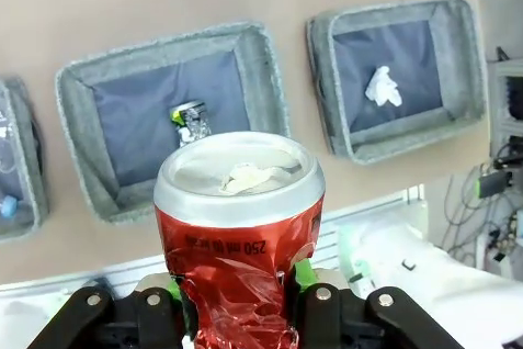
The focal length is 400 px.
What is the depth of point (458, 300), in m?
0.51
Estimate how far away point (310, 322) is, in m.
0.10
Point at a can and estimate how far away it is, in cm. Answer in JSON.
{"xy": [190, 117], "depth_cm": 53.8}
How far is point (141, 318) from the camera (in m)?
0.10
